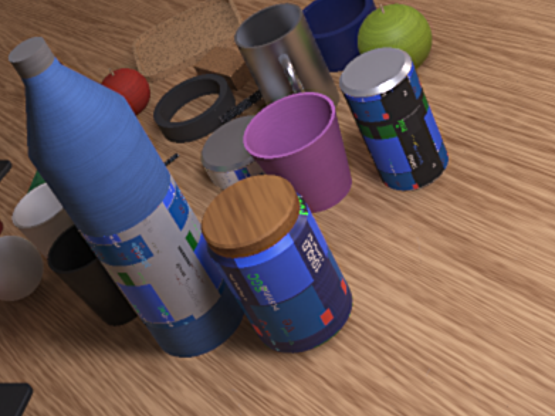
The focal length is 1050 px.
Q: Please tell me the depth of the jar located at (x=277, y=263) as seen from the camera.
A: 31.7 inches
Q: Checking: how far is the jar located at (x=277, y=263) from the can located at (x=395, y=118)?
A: 7.4 inches
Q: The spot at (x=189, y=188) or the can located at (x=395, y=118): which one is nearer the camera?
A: The can located at (x=395, y=118)
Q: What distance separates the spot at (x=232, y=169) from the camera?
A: 41.1 inches
